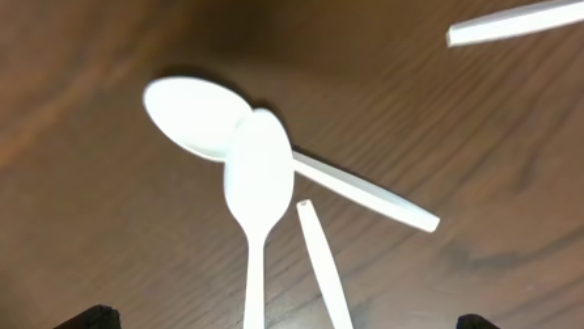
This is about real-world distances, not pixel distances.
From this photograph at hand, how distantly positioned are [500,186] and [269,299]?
140 millimetres

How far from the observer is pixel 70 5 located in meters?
0.231

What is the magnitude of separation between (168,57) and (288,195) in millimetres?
99

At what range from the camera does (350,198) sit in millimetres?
230

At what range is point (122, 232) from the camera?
0.236 meters

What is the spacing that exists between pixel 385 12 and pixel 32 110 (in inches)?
7.85

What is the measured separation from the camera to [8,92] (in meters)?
0.234

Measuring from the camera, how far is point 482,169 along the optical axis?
0.745 ft

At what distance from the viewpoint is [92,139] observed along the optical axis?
234 mm

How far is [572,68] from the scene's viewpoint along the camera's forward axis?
0.731ft

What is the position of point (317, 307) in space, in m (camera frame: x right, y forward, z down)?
(0.014, 0.233, 0.080)

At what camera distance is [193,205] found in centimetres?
23.3

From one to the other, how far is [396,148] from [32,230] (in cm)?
20.9

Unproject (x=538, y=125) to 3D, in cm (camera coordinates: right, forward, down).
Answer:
(12.9, 22.5, -2.0)

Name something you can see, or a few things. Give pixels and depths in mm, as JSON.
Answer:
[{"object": "crossed spoons", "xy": [255, 203], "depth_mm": 228}]
